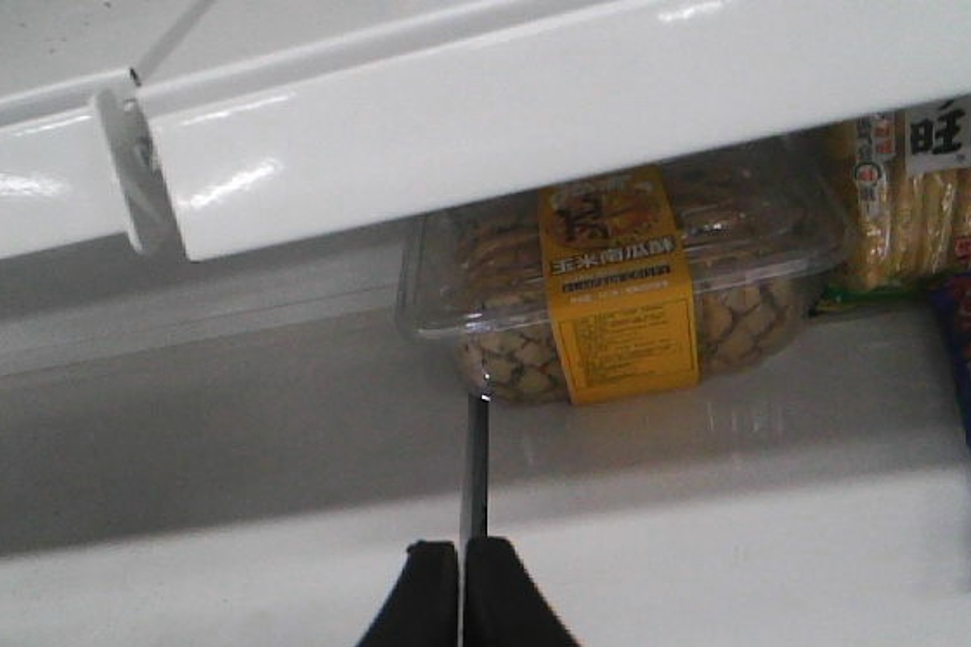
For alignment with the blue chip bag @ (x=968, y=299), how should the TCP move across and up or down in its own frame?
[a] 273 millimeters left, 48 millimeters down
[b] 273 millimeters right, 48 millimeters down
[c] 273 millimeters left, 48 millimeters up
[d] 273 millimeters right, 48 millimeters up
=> b
